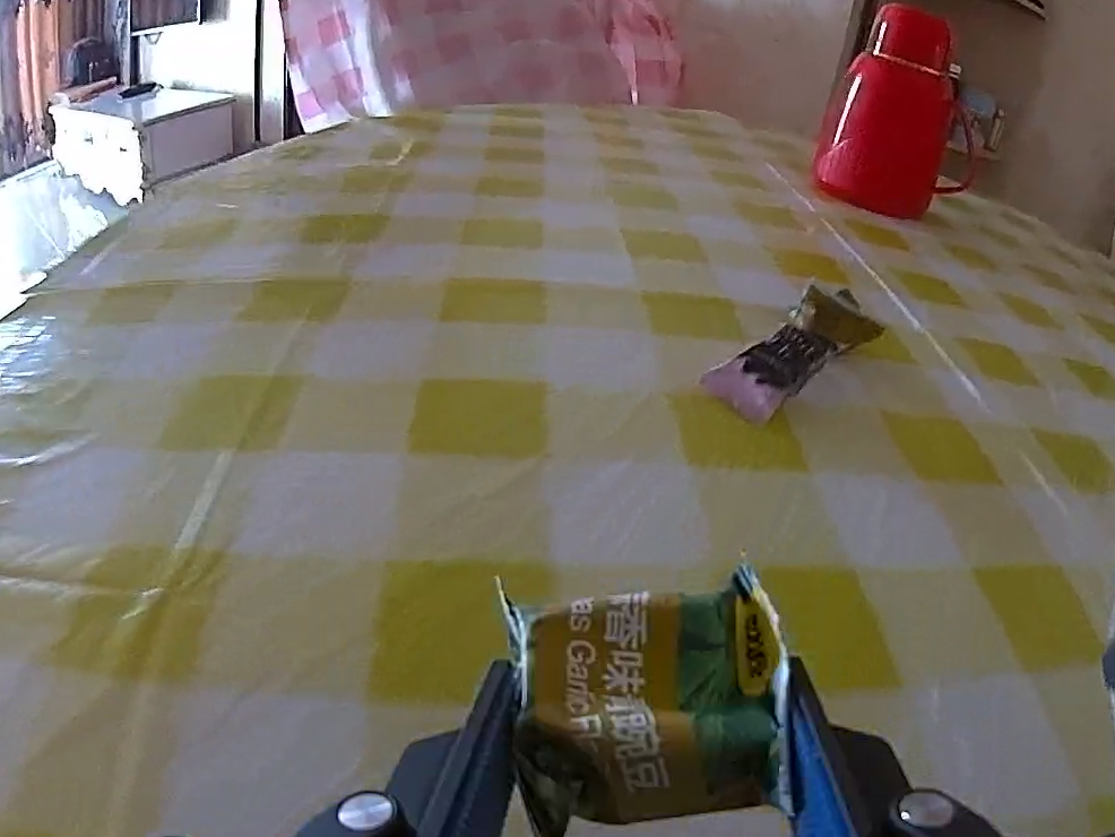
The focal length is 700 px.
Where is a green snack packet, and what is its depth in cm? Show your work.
Location: (648, 709)
Opposite edges: (523, 718), (773, 693)
Span in the image = √((773 − 523)² + (718 − 693)²) = 251 px
Real span ≈ 4.0 cm
Depth = focal length × real span / span in the image = 700 × 4.0 / 251 = 11.2 cm
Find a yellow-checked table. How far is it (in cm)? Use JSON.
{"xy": [314, 353], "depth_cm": 30.3}
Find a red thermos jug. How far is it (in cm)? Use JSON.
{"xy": [886, 115], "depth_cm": 60.7}
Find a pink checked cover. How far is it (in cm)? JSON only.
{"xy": [484, 36], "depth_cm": 98.4}
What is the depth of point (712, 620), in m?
0.117
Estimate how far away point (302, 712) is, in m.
0.174
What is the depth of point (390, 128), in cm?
64.9
